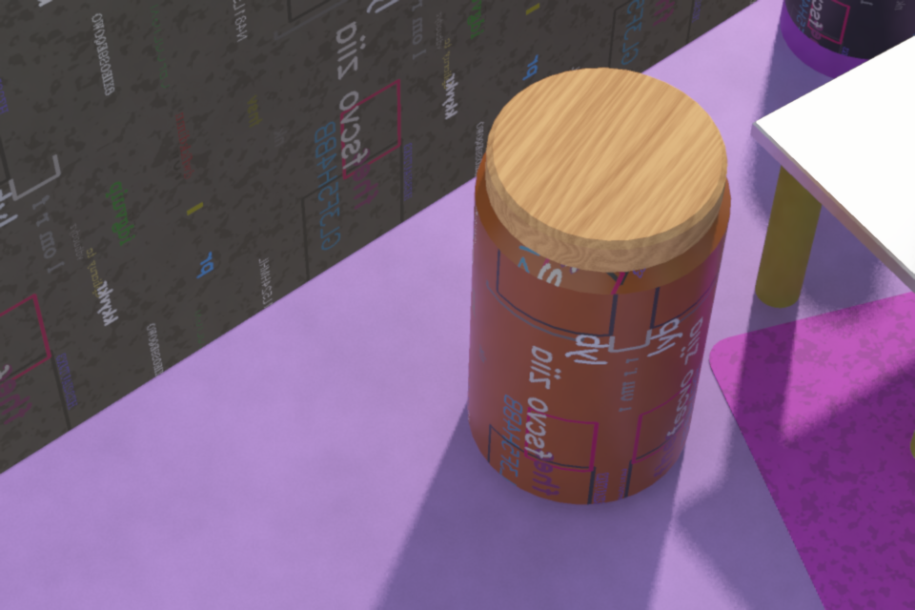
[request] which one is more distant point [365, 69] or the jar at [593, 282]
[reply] Point [365, 69].
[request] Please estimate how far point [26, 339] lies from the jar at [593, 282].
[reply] 473 mm.
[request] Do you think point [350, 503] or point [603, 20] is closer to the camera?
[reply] Point [350, 503].
